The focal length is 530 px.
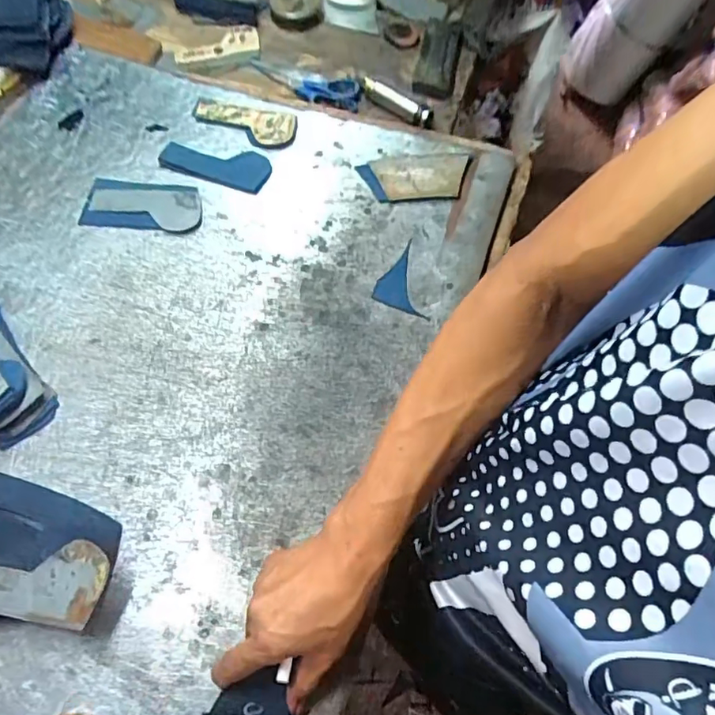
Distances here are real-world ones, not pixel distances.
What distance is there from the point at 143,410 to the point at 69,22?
589mm

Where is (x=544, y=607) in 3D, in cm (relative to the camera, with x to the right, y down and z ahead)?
(9.5, 12.8, 26.5)

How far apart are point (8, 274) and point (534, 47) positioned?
109.5 centimetres

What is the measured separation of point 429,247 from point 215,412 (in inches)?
11.68

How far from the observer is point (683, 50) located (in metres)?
1.88

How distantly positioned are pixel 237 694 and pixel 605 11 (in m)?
2.27

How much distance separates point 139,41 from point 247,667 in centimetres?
79.8

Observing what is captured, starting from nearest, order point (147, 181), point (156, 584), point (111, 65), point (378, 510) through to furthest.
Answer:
1. point (378, 510)
2. point (156, 584)
3. point (147, 181)
4. point (111, 65)

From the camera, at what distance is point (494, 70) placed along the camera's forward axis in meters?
1.16

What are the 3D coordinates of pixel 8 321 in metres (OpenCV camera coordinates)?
(-0.363, -0.036, 0.536)

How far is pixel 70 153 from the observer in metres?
0.65

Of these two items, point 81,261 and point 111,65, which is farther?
point 111,65

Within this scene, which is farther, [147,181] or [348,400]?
[147,181]

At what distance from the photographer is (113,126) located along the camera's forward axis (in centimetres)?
67.0

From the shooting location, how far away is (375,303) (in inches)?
22.41

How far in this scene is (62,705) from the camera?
387mm

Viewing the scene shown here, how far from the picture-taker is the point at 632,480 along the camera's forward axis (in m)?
0.25

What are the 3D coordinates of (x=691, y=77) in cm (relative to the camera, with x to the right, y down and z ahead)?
(102.8, -85.8, 170.2)

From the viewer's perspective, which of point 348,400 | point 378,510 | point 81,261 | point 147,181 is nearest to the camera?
point 378,510

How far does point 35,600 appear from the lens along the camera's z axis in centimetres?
38.7

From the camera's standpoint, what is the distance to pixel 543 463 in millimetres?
301

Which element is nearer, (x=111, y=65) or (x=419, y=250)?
(x=419, y=250)

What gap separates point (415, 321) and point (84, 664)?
0.43m
